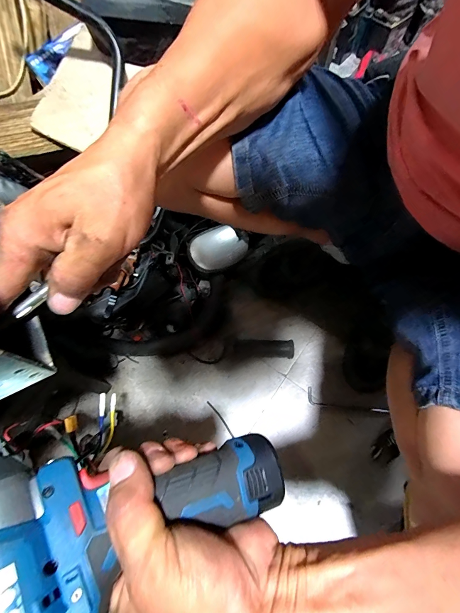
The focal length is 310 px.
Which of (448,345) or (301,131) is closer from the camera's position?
(448,345)

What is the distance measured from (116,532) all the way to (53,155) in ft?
2.19

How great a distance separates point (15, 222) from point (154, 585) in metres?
0.21

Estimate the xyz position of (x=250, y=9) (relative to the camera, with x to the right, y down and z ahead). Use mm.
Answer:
(16, -222, 227)

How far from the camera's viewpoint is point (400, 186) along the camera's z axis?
1.055 feet

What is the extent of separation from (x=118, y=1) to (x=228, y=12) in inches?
17.60

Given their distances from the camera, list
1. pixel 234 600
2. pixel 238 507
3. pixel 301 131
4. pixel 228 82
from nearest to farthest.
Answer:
pixel 234 600, pixel 238 507, pixel 228 82, pixel 301 131

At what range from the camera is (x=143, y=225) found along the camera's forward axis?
0.20 m

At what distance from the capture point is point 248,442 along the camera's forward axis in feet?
0.74

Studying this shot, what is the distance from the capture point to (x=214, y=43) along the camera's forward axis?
0.22m

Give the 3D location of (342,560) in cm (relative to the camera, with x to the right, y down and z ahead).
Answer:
(6.4, 14.4, 17.3)

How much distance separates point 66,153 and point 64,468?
622 millimetres

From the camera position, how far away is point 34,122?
56.6 cm

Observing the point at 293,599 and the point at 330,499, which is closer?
the point at 293,599

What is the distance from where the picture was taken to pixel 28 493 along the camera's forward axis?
0.17m

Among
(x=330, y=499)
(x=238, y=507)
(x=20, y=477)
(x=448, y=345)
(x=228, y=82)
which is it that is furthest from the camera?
(x=330, y=499)

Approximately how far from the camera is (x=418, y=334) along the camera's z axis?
320 millimetres

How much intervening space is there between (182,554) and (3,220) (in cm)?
20.9

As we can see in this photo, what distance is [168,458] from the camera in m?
0.20

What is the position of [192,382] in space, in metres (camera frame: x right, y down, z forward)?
(-0.072, 0.147, 0.589)

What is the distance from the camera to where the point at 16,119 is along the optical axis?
57.8cm

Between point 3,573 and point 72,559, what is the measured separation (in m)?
0.03

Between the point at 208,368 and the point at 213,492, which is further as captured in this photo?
the point at 208,368
